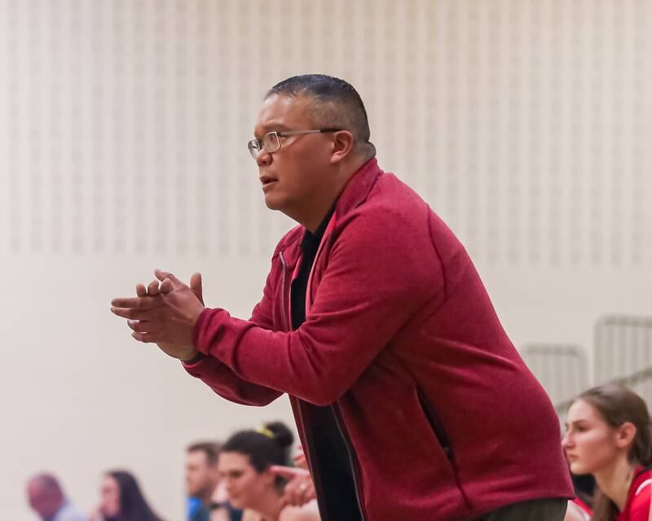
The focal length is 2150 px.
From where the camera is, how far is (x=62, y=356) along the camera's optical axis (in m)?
19.6

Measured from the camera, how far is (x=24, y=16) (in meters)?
20.3

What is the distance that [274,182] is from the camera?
4.70 meters

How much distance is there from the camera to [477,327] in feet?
14.5

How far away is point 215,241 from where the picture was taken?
20.2 meters

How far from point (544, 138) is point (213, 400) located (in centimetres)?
406

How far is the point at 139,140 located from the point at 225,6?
1.54m

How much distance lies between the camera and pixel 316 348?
167 inches

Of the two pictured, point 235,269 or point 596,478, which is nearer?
point 596,478

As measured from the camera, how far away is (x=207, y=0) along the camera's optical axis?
67.5ft

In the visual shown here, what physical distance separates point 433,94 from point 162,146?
264cm

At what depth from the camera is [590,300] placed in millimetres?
19953

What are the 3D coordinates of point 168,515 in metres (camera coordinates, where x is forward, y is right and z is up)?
(19.17, -1.41, -2.28)

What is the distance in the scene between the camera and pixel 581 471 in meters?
7.94

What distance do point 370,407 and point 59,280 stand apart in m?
15.6

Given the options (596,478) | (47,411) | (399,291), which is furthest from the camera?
(47,411)

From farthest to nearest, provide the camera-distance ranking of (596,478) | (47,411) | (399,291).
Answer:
(47,411)
(596,478)
(399,291)

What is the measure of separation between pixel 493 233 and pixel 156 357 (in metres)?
3.39

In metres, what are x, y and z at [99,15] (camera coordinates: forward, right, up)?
(20.42, -2.16, 2.33)

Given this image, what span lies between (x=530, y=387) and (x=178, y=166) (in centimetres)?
1600

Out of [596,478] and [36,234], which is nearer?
[596,478]

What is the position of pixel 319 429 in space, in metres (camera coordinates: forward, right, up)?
(4.87, -0.02, -0.38)

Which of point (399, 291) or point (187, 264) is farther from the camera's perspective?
point (187, 264)
